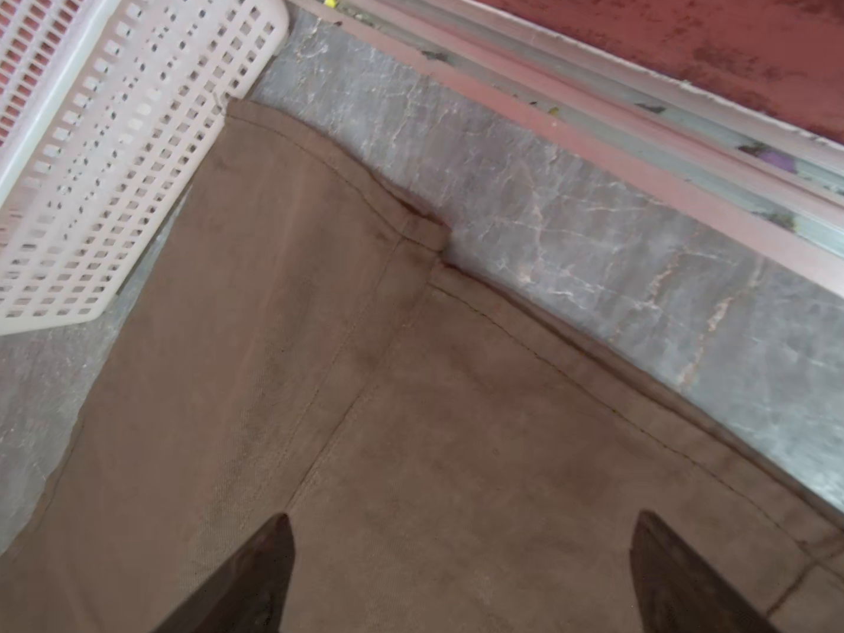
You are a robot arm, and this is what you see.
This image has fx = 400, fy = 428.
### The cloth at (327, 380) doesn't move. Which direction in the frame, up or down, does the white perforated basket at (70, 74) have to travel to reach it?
Down.

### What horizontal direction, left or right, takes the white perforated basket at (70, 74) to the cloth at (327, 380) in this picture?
Right.

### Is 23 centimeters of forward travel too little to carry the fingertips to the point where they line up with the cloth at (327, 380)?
No.

